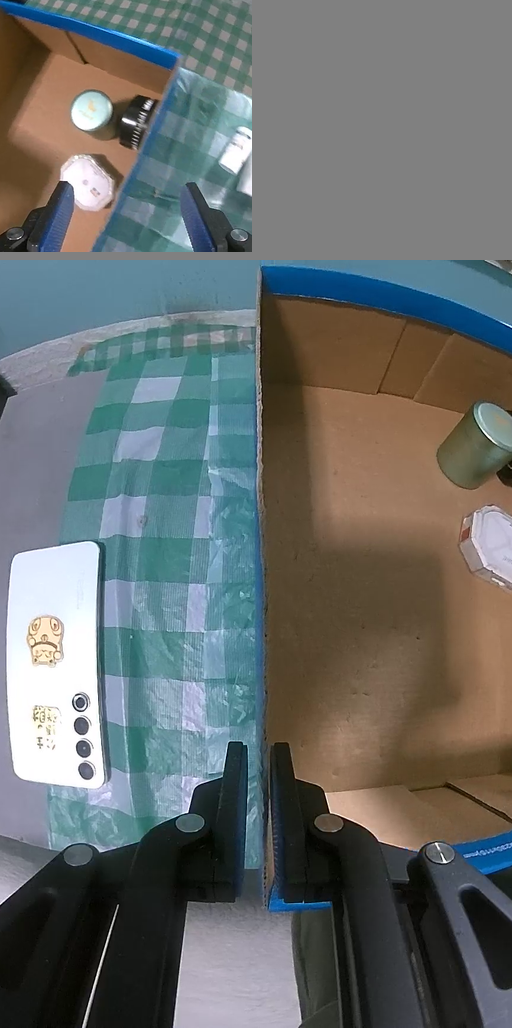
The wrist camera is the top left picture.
- Which is nearer to us in this shot, the spot at pixel (239, 14) or the tin at (91, 110)?
- The tin at (91, 110)
- How far apart are the white bottle at (237, 148) and the tin at (91, 110) in real space, point to point, in mm? Roughly is fine.
- 160 mm
- Which is further off, the white bottle at (237, 148) or the spot at pixel (17, 147)?
- The spot at pixel (17, 147)
- Need to know the nearer one: the spot at pixel (87, 198) or the spot at pixel (70, 71).
- The spot at pixel (87, 198)
- i need the depth for the spot at pixel (145, 219)
(in mm) Roughly is fine.
- 264 mm
- Is the spot at pixel (14, 107) nearer the camera than the spot at pixel (80, 163), or is it the reverse?
- The spot at pixel (80, 163)
